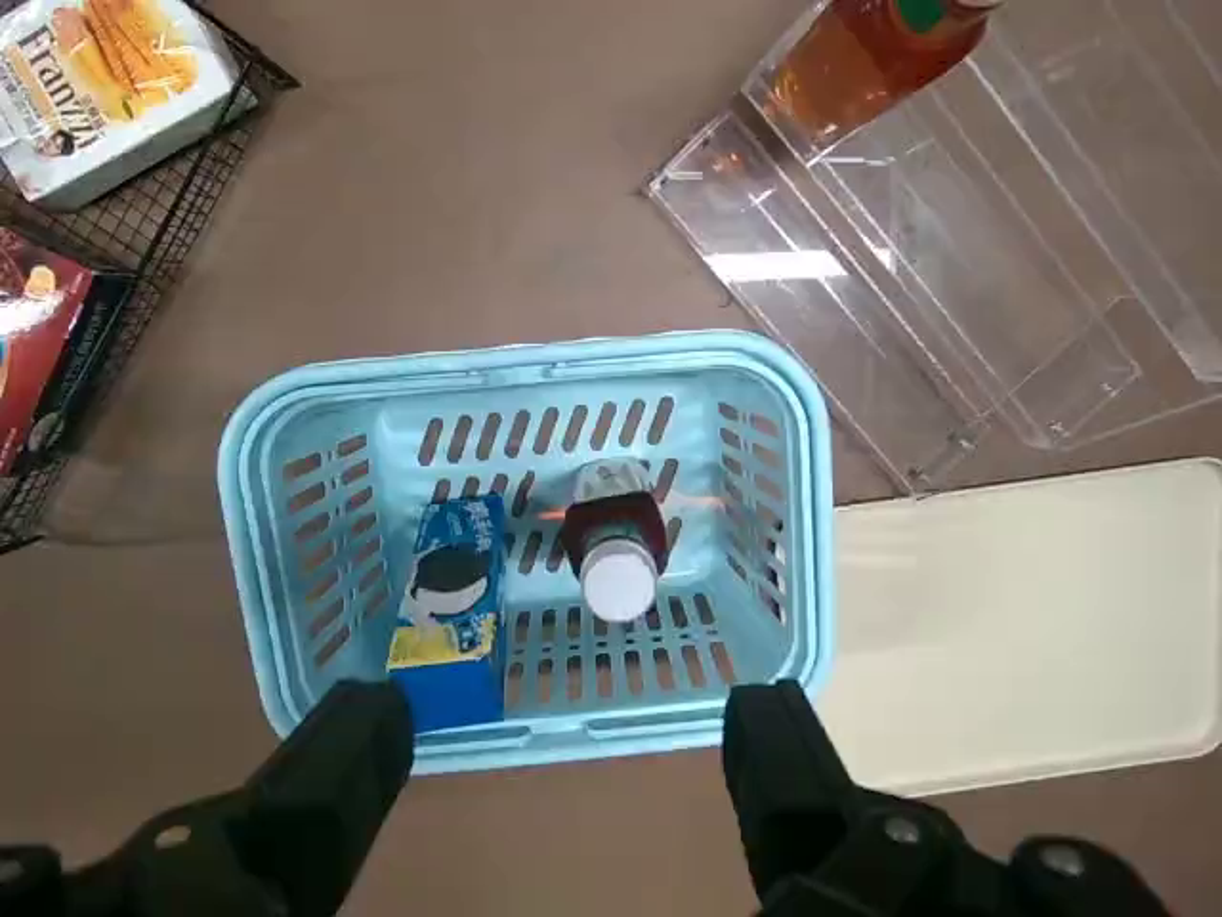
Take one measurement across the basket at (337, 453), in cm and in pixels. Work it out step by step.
Actual span ≈ 31.8 cm
Opposite edges: (237, 580), (828, 530)
Span in the image = √((828 − 237)² + (580 − 530)²) = 593 px
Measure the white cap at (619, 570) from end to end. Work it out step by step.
Actual span ≈ 4.2 cm
Opposite edges: (619, 539), (619, 621)
Span in the image = 621 − 539 = 82 px
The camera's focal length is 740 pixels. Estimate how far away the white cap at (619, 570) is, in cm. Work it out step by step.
Depth = focal length × actual span / span in the image = 740 × 4.2 / 82 = 37.9 cm
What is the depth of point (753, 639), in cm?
47.8
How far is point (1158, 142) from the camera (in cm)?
54.4
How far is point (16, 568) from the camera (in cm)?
56.7
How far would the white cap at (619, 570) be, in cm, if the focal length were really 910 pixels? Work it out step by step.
Depth = focal length × actual span / span in the image = 910 × 4.2 / 82 = 46.6 cm
